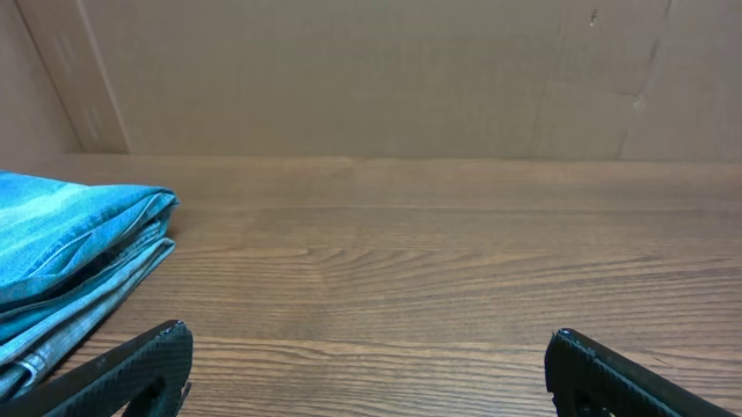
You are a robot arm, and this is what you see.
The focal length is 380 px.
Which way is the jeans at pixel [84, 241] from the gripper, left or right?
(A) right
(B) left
B
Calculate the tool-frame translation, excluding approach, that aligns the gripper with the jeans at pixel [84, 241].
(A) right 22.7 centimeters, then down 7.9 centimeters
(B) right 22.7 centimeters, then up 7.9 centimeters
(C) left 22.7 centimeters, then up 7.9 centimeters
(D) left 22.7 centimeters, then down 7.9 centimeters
D
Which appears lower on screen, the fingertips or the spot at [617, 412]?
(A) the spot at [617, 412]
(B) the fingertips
A
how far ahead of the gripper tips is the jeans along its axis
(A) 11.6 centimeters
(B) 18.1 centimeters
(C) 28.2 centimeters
B
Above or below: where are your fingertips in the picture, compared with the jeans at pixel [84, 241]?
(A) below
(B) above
A
